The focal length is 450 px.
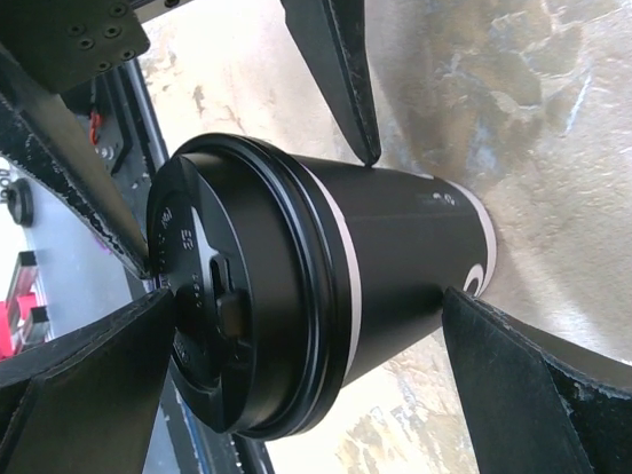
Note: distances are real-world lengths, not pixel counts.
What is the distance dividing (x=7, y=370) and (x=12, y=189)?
2.902ft

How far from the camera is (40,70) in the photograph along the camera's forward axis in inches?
5.98

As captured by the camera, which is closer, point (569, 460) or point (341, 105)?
point (569, 460)

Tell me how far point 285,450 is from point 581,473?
0.875ft

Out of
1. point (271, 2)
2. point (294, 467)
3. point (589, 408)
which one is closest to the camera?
point (589, 408)

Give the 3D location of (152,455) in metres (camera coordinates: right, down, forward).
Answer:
(-0.173, 0.231, 0.470)

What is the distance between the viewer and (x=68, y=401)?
8.1 cm

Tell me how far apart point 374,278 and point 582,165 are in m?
0.094

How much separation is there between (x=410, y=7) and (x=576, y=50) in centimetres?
7.8

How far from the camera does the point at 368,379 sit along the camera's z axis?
0.243m

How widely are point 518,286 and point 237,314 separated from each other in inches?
4.75

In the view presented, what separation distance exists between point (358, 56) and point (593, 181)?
3.62 inches

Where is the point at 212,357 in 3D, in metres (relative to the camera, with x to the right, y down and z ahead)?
(-0.029, 0.034, 0.125)

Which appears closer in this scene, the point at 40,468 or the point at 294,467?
the point at 40,468

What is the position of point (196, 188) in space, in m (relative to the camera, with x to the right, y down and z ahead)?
(-0.032, -0.013, 0.119)

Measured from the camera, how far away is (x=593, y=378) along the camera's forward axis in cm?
7.4

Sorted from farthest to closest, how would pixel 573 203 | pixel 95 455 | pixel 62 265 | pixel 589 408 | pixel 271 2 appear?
1. pixel 62 265
2. pixel 271 2
3. pixel 573 203
4. pixel 95 455
5. pixel 589 408

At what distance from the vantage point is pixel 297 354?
109 millimetres

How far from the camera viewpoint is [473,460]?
0.656 feet

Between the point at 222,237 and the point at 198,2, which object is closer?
the point at 222,237

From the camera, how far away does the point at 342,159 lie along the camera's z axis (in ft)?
0.798

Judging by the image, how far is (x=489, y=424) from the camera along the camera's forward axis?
0.110 metres

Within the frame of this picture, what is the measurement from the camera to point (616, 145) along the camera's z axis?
149 millimetres
